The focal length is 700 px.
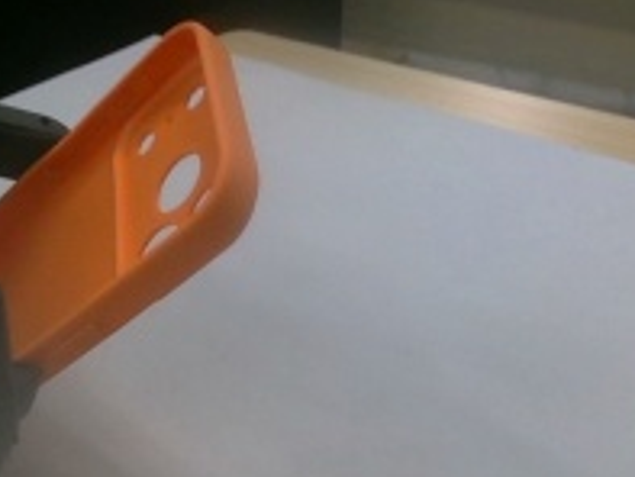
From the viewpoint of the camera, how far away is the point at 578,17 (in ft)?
4.865

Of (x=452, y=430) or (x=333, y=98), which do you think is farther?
(x=333, y=98)

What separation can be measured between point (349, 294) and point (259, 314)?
0.142ft

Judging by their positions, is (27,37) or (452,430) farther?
(27,37)

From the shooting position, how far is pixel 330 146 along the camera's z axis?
45.1 cm

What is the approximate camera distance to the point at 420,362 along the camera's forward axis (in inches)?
11.48

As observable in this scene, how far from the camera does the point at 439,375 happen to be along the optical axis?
286 millimetres

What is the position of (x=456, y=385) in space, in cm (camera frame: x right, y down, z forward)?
(5.5, 5.9, 28.1)

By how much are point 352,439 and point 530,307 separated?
10.8cm

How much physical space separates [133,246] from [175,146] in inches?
1.14

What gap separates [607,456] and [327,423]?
0.100 m

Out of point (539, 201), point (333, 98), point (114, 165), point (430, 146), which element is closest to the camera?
point (114, 165)

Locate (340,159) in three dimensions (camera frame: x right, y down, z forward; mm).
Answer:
(13, -48, 437)

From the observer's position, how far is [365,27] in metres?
1.793

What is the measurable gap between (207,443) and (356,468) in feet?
0.186

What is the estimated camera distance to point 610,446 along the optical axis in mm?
253

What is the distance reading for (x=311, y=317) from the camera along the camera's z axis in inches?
12.47

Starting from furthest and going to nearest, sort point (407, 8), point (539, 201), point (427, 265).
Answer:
point (407, 8) → point (539, 201) → point (427, 265)

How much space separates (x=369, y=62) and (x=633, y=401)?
41.6cm

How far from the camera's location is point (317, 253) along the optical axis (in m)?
0.358

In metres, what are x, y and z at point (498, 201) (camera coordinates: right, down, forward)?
(0.097, -0.020, 0.389)

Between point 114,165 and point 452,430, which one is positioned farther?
point 452,430

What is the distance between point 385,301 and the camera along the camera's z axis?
1.065 feet
